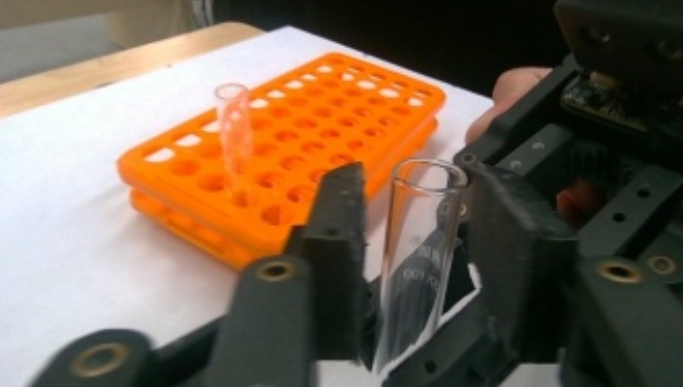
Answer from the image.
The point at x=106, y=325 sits 24 centimeters from the camera.
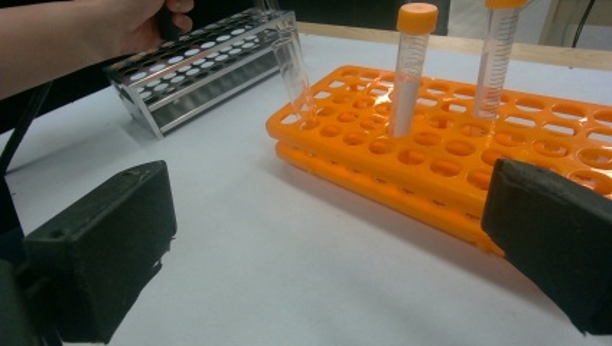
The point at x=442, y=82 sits 27 centimeters from the camera.
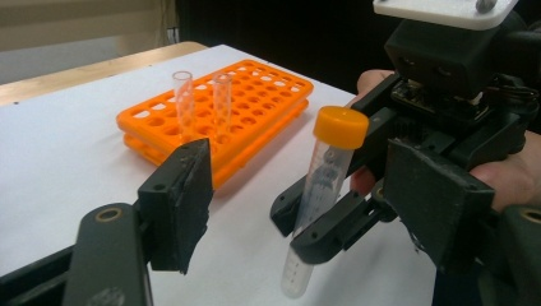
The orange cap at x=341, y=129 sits 11 centimeters from the camera.
